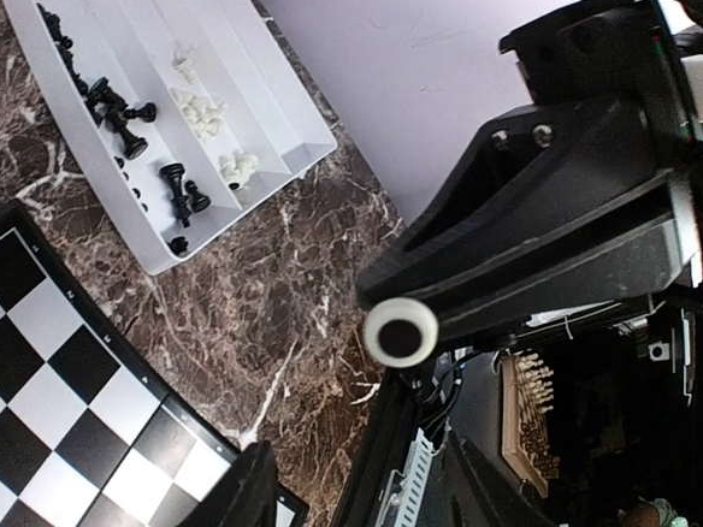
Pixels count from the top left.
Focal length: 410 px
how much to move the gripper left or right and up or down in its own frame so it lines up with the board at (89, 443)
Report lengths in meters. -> 0.135 to the left / 0.073 down
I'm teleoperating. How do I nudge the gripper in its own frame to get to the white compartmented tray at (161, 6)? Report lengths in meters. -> 0.185 to the left / 0.160 up / 0.321 forward
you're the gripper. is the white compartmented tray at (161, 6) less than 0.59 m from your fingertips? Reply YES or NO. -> YES.
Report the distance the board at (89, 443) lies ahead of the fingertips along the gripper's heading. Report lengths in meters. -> 0.044
